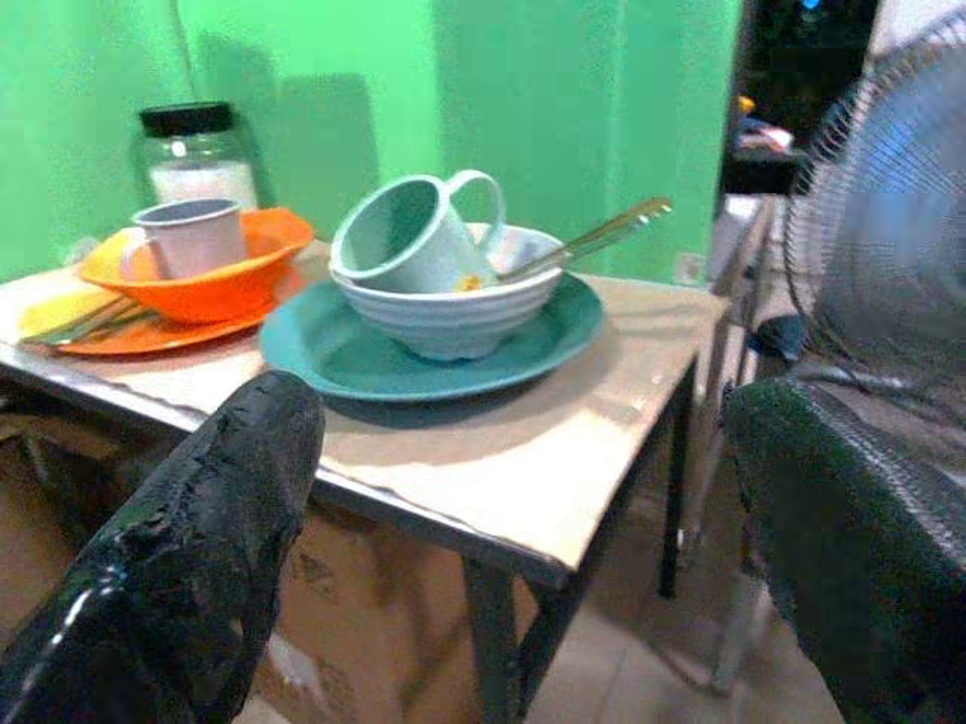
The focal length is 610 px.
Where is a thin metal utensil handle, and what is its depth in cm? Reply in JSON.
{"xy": [655, 207], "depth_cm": 34.7}
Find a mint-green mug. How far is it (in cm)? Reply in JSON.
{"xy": [408, 219], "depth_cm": 39.0}
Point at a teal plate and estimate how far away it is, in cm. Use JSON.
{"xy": [313, 338], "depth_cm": 41.1}
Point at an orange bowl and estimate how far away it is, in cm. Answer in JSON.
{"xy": [236, 290], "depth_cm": 43.7}
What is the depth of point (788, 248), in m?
0.741
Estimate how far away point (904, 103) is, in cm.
61.3
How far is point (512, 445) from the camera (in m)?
0.308
